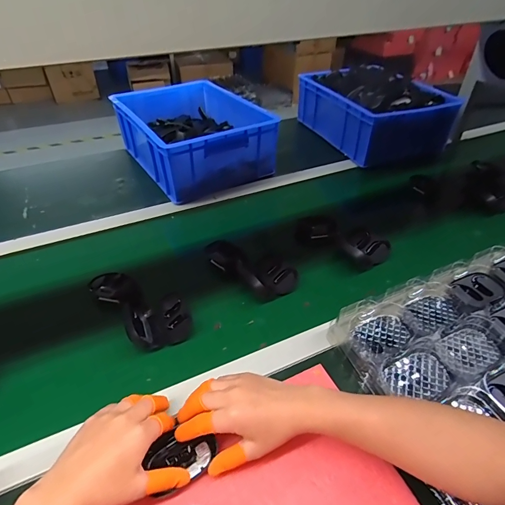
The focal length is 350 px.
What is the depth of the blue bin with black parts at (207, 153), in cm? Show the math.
Edge pixels: (122, 139), (278, 139)
Actual size ≈ 42.0 cm
Size in the image = 278 − 122 = 156 px
Distance = focal length × actual size / size in the image = 350 × 42.0 / 156 = 94.2 cm
